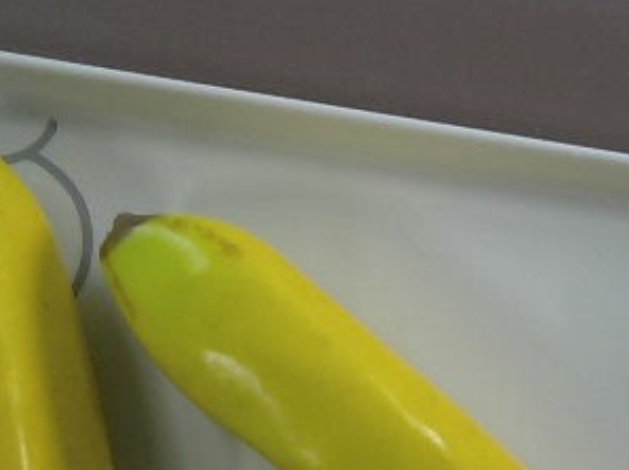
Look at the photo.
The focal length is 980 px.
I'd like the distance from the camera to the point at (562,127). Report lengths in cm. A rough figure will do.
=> 24 cm
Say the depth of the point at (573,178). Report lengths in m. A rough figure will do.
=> 0.23 m
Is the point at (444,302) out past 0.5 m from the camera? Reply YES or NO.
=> NO
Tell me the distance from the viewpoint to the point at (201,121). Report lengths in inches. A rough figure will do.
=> 9 in
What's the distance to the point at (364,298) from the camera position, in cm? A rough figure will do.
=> 23 cm
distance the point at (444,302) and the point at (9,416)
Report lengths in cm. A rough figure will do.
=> 10 cm
